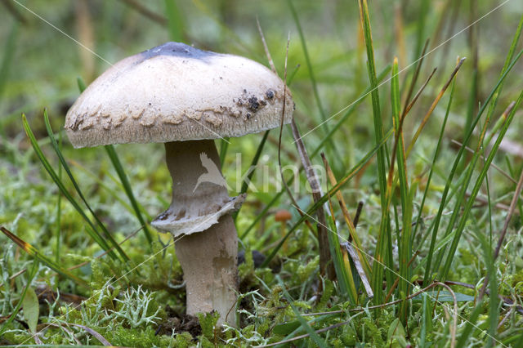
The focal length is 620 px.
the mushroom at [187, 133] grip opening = 5.3 cm
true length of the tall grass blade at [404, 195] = 5.9 cm
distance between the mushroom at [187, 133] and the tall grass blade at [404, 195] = 5.1 cm
